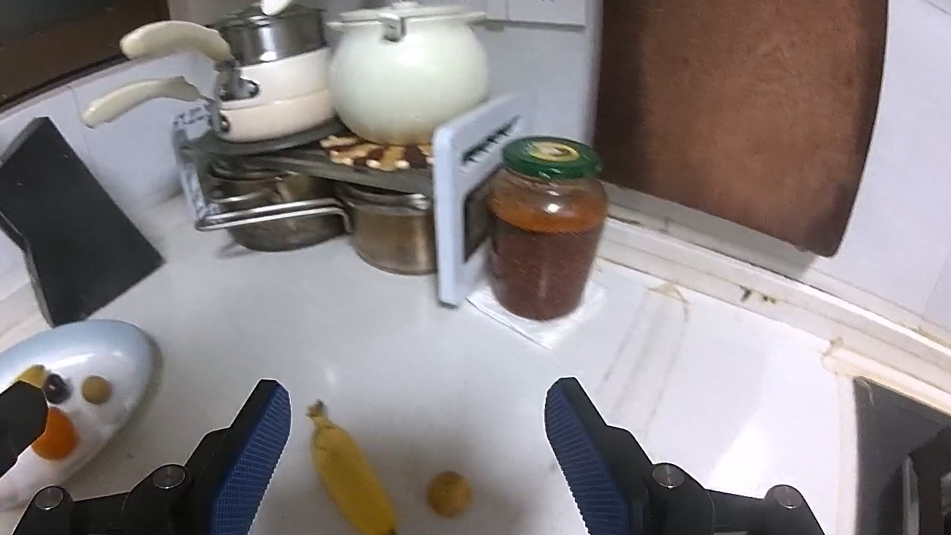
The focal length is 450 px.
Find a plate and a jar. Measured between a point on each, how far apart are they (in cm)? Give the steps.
Plate: pixel (115, 350), depth ≈ 36.6 cm
Jar: pixel (546, 199), depth ≈ 33.2 cm
Gap in the image plane ≈ 41.6 cm
Depth gap = 36.6 - 33.2 = 3.4 cm
Straight-line distance = √(gap in the image plane² + depth gap²) = √(41.6² + 3.4²) = 41.7 cm
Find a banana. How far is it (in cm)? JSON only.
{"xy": [355, 486], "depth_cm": 24.4}
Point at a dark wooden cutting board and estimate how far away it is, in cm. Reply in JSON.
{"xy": [745, 14], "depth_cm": 25.1}
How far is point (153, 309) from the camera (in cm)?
44.0
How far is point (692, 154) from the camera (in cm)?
34.0
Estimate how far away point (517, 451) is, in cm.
28.4
